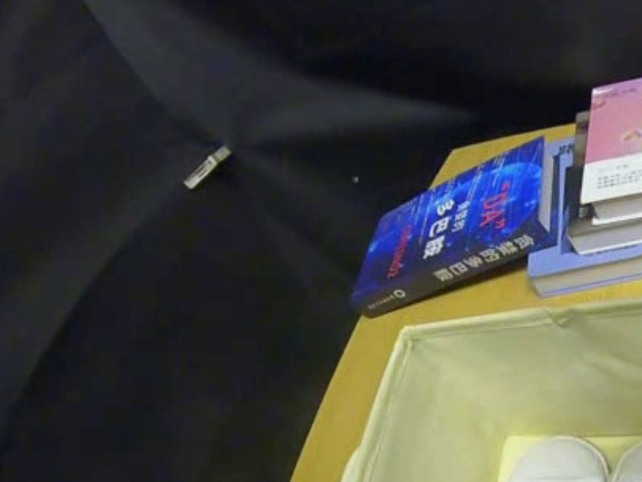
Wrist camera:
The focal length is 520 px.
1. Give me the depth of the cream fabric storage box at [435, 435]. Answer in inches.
12.0 in
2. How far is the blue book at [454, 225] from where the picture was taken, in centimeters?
55.0 cm
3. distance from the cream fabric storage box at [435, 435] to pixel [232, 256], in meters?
0.719 m
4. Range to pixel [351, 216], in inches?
40.6 in
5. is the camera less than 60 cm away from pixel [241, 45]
no
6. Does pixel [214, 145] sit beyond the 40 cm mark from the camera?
yes
